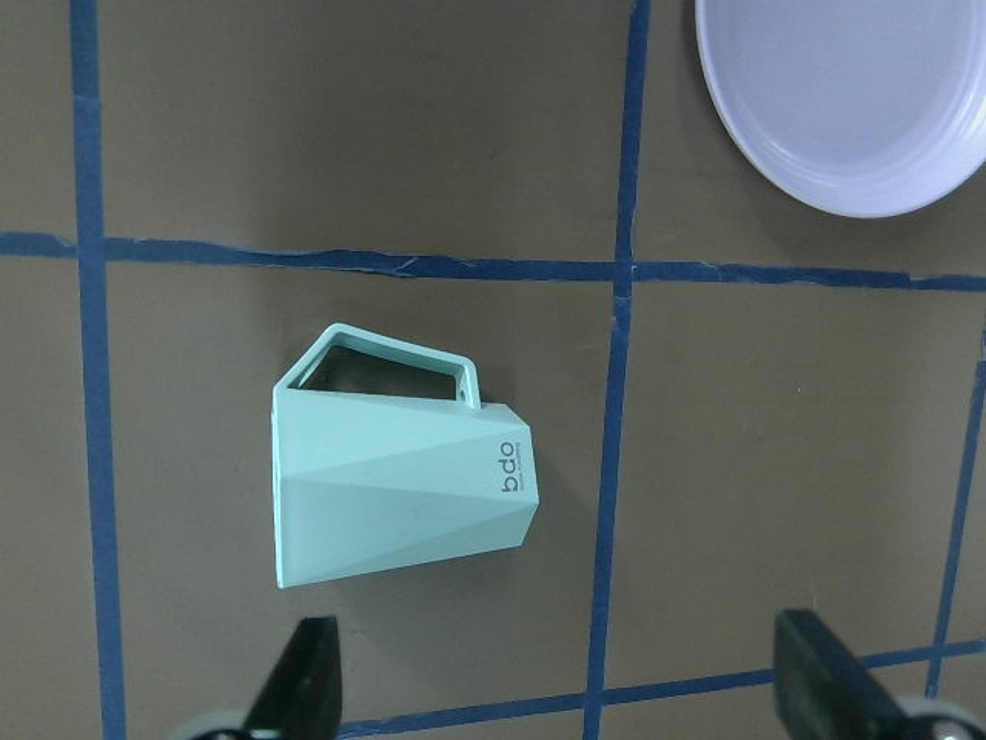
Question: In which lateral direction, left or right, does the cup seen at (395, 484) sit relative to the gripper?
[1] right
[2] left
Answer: 2

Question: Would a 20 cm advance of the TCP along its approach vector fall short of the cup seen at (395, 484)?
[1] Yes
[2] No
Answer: 2

